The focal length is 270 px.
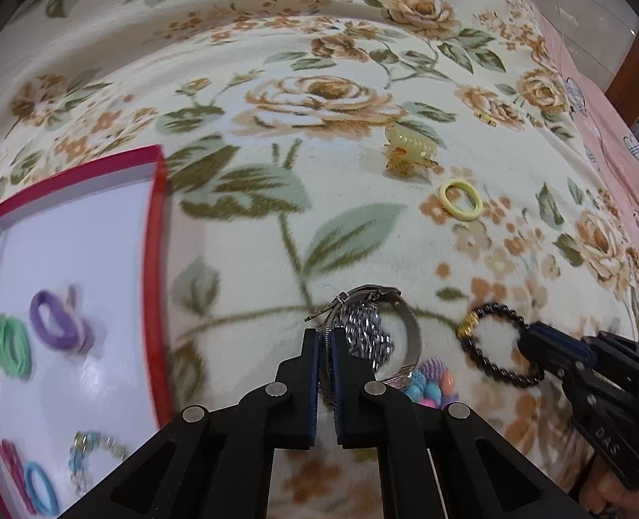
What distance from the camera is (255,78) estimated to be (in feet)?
0.744

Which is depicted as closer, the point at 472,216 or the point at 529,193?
the point at 472,216

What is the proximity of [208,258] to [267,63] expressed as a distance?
0.248 meters

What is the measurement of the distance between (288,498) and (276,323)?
9.2cm

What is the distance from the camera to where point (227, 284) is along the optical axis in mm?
141

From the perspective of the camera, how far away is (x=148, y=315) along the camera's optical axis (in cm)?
10.6

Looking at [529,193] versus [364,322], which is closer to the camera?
[364,322]

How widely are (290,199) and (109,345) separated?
144 millimetres

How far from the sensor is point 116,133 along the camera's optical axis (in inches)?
7.35

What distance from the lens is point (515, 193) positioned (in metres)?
0.203

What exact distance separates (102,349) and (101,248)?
6.6 centimetres

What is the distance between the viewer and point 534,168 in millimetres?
232

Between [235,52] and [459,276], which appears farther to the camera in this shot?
[235,52]

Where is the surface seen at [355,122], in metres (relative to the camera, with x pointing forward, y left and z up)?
(0.210, -0.031, 0.119)

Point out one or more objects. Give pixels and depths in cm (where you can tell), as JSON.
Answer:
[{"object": "watch", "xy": [376, 332], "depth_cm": 13.5}, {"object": "pink cloth", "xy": [617, 153]}, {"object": "cream fleece blanket", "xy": [320, 231], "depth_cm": 16.2}]

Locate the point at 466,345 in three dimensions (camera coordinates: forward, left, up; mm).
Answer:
(135, -86, -50)

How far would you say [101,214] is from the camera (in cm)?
14.4

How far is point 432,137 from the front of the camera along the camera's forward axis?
21.7 cm
